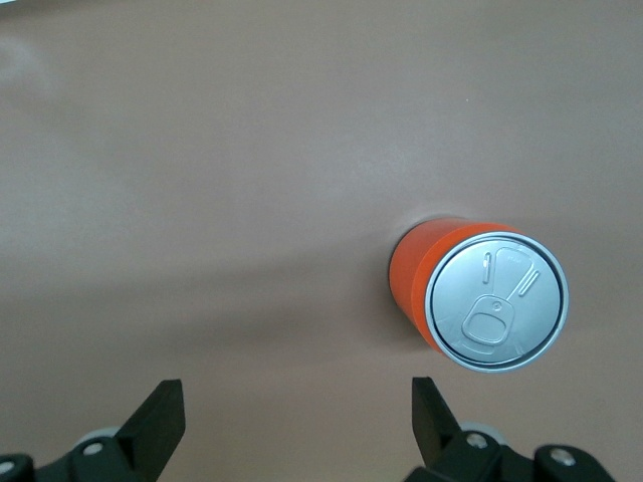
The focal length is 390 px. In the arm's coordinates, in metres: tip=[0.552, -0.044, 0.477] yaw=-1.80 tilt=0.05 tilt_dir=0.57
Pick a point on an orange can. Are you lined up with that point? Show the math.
Orange can: at (478, 286)
Spot straight below the gripper: (325, 254)
Error right in the image ≈ 0.179 m
Error up in the image ≈ -0.015 m
Image right, in the arm's axes = (cos(yaw), sin(yaw)) = (cos(-1.80), sin(-1.80)) = (-0.227, -0.974)
Image up, in the arm's axes = (-sin(yaw), cos(yaw)) = (0.974, -0.227)
Move = error right · image right + error up · image up = 0.179 · (-0.227, -0.974) + (-0.015) · (0.974, -0.227) = (-0.055, -0.171) m
Target = tip + move = (0.552, -0.044) + (-0.055, -0.171) = (0.497, -0.215) m
Length of the move = √((-0.055)² + (-0.171)²) = 0.180 m
Lined up (within 0.02 m)? 0.180 ≥ 0.02, so no
